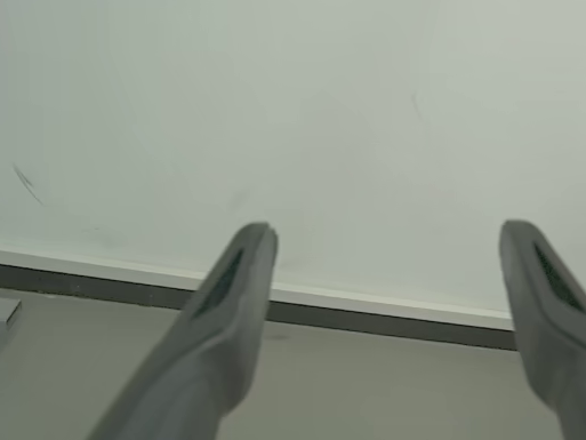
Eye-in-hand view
Give me the range from the camera to pixel <504, 70>. [cm] Reply in plain English.
=> Estimated at 64.2 cm.
Give me the range from the camera to pixel <147, 56>. [cm] Reply in plain English.
=> Estimated at 67.5 cm.
Give me the range from the camera to pixel <2, 143>. [cm] Reply in plain English.
=> Estimated at 75.3 cm.
Give me the range from the camera to pixel <289, 301>. [cm] Reply in plain English.
=> Estimated at 83.4 cm.
Give me the range from the camera to pixel <463, 269>. [cm] Reply in plain English.
=> Estimated at 79.9 cm.
Give me the range from the camera to pixel <406, 412>. [cm] Reply in plain English.
=> Estimated at 75.0 cm.
What is the direct line distance between pixel <406, 412> and pixel <2, 143> in cm? Reply in plain English.
=> Close to 62.9 cm.
